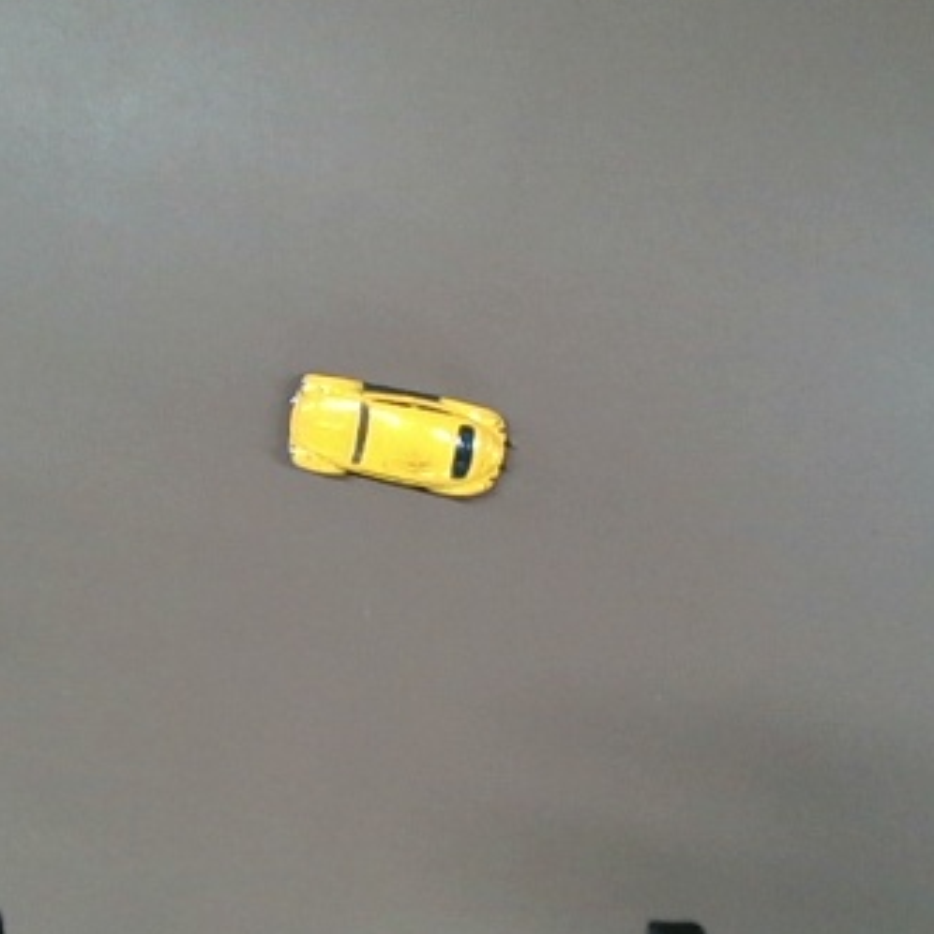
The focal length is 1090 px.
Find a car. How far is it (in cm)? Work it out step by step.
Location: (353, 429)
Edge pixels: (289, 417), (506, 456)
Size in pixels = √((506 - 289)² + (456 - 417)²) = 220 px
Real size ≈ 10.8 cm
Depth = focal length · real size / size in pixels = 1090 · 10.8 / 220 = 53.5 cm
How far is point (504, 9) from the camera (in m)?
0.523
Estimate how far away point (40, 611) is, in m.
0.585
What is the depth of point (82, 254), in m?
0.553
